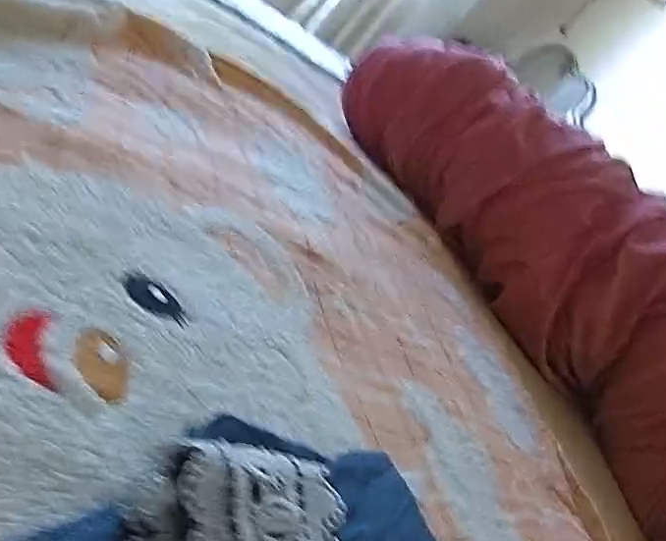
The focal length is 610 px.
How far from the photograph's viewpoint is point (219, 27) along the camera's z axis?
3.096 ft

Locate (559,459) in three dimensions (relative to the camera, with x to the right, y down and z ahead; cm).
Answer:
(23.1, 17.2, 55.1)

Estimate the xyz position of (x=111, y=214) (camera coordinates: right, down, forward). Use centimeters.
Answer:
(-11.4, -3.2, 30.2)

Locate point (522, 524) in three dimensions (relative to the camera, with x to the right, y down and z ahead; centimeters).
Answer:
(14.3, 17.1, 39.2)

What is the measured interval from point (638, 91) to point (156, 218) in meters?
3.07

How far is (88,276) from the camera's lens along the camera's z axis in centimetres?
25.2

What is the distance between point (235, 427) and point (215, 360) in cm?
4.6

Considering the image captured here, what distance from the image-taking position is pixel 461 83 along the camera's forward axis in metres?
0.83

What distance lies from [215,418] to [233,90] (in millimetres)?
481

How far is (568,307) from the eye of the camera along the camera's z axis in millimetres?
720

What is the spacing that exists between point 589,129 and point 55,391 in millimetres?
3160

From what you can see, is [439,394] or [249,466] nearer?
[249,466]

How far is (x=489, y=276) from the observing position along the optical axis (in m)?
0.79

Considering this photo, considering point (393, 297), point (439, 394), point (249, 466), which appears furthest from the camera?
point (393, 297)

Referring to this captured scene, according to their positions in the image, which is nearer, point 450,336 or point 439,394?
point 439,394

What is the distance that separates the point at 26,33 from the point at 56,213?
0.729ft

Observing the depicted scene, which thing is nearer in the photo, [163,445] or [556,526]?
[163,445]

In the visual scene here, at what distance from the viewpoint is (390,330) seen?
1.536 feet

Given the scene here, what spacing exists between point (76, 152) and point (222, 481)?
24.2 cm

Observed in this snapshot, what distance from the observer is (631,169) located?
784mm

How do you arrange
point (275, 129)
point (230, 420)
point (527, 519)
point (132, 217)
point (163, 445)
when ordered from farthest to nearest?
point (275, 129) > point (527, 519) > point (132, 217) > point (230, 420) > point (163, 445)

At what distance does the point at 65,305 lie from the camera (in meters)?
0.23

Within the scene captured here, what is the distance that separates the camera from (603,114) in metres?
2.85
